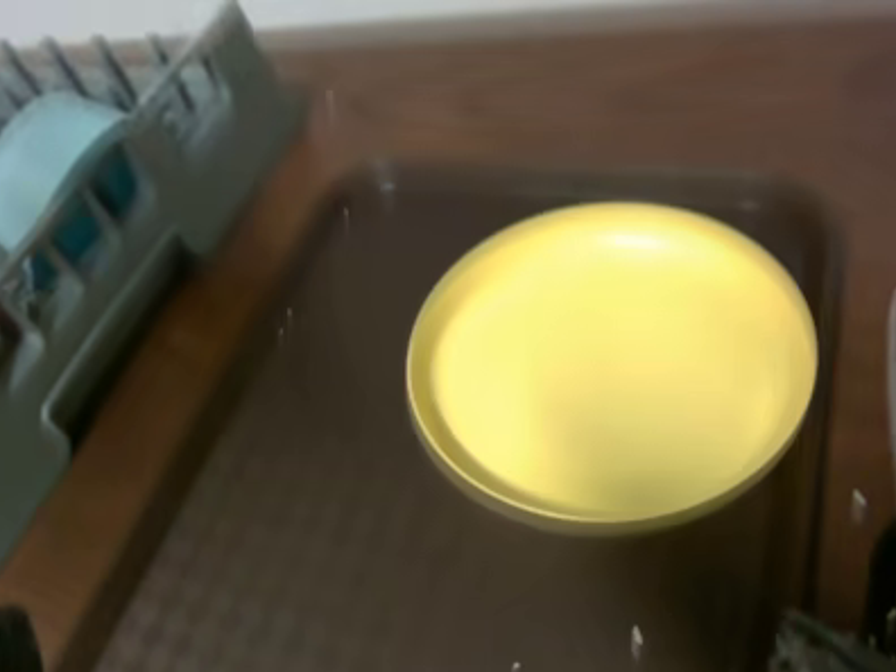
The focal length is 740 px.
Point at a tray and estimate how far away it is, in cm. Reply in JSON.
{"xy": [369, 652], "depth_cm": 31.3}
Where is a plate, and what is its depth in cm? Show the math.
Position in the image: (612, 342)
Endpoints: (408, 368), (815, 368)
Span in the image = 815 - 408 = 407 px
Physical span ≈ 18.3 cm
Depth = focal length × physical span / span in the image = 740 × 18.3 / 407 = 33.3 cm
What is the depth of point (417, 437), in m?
0.367
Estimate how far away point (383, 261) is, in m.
0.445
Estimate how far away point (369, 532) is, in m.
0.345
